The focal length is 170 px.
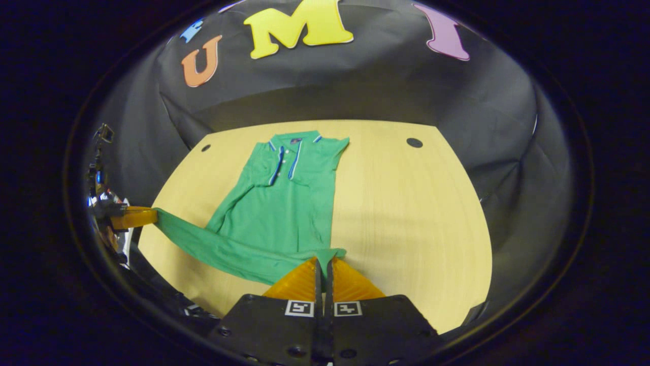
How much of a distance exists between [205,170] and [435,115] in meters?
0.873

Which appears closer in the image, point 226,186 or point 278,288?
point 278,288

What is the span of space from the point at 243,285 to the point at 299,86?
0.626 m

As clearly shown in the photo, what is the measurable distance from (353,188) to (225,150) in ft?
1.683

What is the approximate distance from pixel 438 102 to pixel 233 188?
71.5 cm

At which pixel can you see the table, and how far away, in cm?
[406,213], 29.5 cm

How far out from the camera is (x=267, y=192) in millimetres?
367

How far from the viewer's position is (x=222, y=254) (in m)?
0.232

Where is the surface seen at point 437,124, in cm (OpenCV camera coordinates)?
(43.9, -28.1, 48.1)

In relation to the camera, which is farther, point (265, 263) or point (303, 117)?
point (303, 117)

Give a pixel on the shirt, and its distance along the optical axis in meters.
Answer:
(284, 203), 0.341 meters

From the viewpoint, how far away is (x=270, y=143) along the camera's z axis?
1.656 ft

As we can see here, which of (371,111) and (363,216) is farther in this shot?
(371,111)

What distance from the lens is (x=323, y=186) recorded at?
1.191 feet

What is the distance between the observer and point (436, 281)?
0.189m

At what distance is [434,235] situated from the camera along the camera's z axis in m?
0.253

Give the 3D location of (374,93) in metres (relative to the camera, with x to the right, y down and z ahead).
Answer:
(0.157, -0.347, 0.430)

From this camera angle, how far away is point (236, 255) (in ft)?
0.776

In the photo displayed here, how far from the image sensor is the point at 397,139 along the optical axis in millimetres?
464
